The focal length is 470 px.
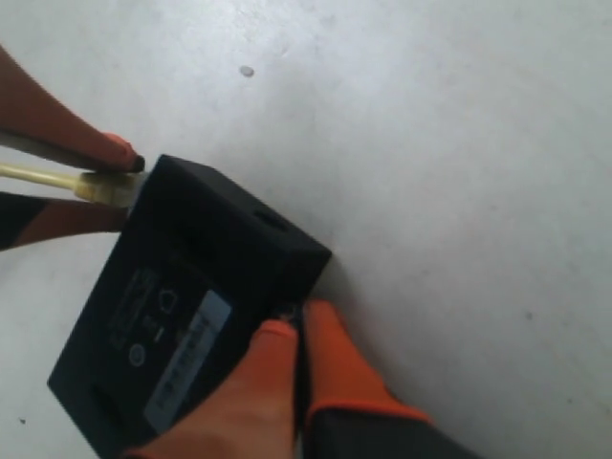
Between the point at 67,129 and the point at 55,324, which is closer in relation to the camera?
the point at 67,129

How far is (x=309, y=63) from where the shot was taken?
14.4cm

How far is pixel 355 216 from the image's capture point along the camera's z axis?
5.14 inches

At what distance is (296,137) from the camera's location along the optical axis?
14.3 centimetres

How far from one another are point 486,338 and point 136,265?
0.302 ft

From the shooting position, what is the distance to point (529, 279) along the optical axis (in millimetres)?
107

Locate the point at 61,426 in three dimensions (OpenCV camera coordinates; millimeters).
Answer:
(-94, 84, 183)

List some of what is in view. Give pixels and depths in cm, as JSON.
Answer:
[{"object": "black network box", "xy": [191, 287], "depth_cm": 12.1}]

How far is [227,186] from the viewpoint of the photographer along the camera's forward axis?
13.4 cm

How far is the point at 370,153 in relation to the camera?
0.13 meters

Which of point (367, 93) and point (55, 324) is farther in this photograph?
point (55, 324)

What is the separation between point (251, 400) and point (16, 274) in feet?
0.59

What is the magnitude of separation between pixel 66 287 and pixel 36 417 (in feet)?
0.18

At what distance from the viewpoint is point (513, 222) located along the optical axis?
0.361ft

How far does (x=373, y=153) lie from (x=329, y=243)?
0.092 feet

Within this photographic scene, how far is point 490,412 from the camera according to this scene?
10.8 centimetres

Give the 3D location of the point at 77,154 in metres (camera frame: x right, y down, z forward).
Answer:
(-0.059, -0.014, 0.124)

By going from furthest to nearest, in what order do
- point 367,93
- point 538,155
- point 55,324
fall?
1. point 55,324
2. point 367,93
3. point 538,155
